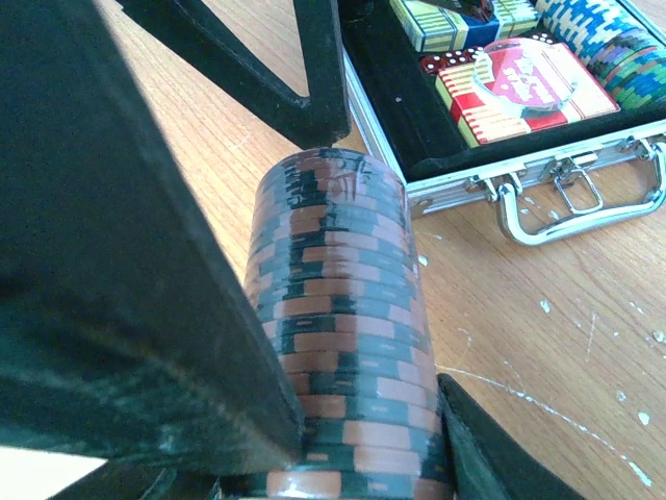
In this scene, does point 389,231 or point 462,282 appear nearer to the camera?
point 389,231

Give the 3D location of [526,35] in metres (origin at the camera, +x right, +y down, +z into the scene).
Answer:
(0.139, -0.152, 0.290)

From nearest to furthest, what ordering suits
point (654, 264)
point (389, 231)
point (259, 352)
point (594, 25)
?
point (259, 352), point (389, 231), point (654, 264), point (594, 25)

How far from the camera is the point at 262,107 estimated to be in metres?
0.115

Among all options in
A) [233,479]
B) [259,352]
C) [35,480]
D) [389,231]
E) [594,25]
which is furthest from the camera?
[594,25]

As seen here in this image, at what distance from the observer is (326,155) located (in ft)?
0.293

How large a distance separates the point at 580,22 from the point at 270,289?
0.300m

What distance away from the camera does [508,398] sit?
0.194m

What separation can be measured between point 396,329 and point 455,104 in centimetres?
21.5

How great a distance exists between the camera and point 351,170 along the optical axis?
0.088m

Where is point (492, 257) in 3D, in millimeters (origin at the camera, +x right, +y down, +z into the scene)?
(90, 6, 229)

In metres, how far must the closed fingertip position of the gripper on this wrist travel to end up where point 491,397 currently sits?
0.130

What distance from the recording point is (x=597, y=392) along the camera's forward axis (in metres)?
0.193

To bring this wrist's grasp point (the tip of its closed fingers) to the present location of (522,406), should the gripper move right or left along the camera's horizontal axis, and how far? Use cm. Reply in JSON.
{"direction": "right", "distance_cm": 8.9}

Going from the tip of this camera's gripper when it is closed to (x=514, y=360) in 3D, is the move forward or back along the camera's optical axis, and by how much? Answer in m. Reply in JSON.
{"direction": "forward", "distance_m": 0.106}

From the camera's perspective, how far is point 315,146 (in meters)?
0.120

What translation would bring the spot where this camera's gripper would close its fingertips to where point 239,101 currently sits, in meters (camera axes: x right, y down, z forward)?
(-0.028, -0.074, 0.019)

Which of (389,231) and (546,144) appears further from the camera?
(546,144)

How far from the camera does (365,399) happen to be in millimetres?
62

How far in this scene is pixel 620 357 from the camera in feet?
0.656

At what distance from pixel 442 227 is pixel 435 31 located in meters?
0.140

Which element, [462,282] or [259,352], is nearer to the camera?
[259,352]

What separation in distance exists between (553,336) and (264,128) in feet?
0.715

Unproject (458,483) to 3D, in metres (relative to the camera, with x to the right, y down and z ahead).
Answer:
(0.021, 0.039, 0.066)

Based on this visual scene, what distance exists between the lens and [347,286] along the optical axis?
0.236 ft

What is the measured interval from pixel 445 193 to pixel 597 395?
0.407 feet

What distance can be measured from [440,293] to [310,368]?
6.62 inches
